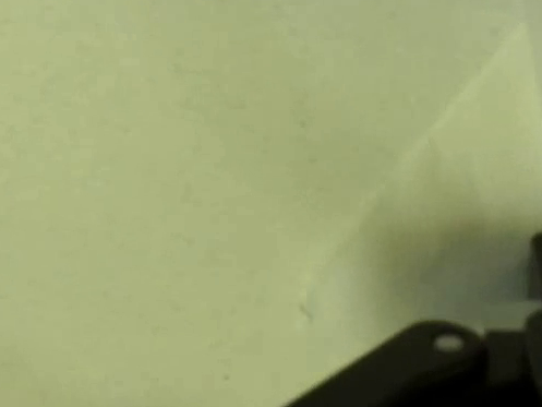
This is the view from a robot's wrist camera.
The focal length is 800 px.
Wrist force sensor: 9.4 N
distance from point [184, 117] to the spot seen at [473, 193] (centimeters)? Tell me briefly.

Roughly 5.9 centimetres in a straight line.

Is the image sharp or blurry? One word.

Blurry

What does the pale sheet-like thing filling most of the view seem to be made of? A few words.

Paper or thin cloth

Which one is deeper in the image, point [96, 304] or point [125, 22]? Tell me briefly.

point [96, 304]

What's the range from the camera to point [101, 130] (centimeters)? Tell me briefly.

The camera is 16.9 centimetres from point [101, 130].

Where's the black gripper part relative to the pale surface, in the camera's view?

The black gripper part is in front of the pale surface, at the lower right of the view.

distance point [125, 22] and point [251, 243]
Answer in centimeters. Tell me briefly.

5.1 centimetres

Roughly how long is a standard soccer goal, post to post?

A standard soccer goal is about 7.32 metres wide between the posts.

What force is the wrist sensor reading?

The wrist force sensor reads 9.4 N.

